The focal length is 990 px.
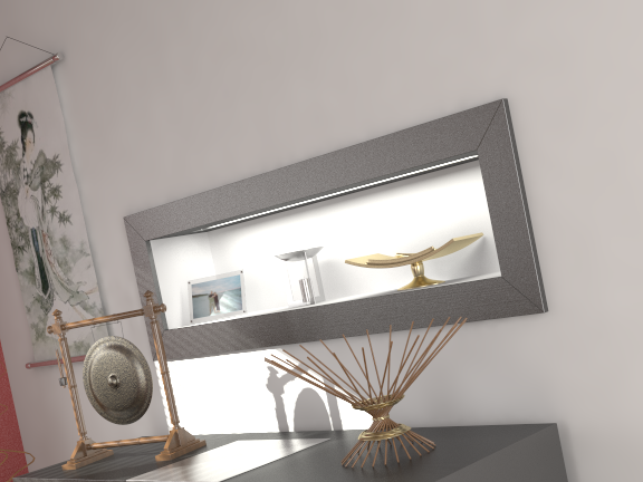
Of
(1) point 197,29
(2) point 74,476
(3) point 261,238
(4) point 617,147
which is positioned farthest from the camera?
(3) point 261,238

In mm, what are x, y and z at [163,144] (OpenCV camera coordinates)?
(-515, -313, 3265)

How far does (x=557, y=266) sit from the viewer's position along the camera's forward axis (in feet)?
7.51

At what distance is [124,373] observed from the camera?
299cm

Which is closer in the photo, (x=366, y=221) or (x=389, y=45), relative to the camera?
(x=389, y=45)

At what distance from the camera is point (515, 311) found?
236cm

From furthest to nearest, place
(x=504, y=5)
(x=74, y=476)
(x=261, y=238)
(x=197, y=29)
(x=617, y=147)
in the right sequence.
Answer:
1. (x=261, y=238)
2. (x=197, y=29)
3. (x=74, y=476)
4. (x=504, y=5)
5. (x=617, y=147)

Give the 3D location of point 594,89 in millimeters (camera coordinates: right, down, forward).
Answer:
(597, -330, 2175)

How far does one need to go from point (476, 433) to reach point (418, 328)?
372 millimetres

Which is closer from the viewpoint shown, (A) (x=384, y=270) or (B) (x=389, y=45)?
(B) (x=389, y=45)

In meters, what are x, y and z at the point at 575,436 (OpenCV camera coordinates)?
(0.60, 0.46, 2.31)

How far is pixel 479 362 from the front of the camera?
97.6 inches

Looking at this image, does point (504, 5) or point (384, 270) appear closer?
point (504, 5)

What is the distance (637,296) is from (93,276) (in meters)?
2.12

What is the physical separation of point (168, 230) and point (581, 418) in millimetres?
1554

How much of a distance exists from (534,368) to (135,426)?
1.75m

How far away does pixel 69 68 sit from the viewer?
3586 millimetres

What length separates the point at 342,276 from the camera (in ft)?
10.3

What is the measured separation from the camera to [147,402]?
297cm

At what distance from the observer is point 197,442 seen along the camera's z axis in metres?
2.97

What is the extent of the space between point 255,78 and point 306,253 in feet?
1.78

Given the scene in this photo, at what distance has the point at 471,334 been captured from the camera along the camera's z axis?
8.15ft

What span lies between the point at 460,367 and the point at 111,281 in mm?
1550
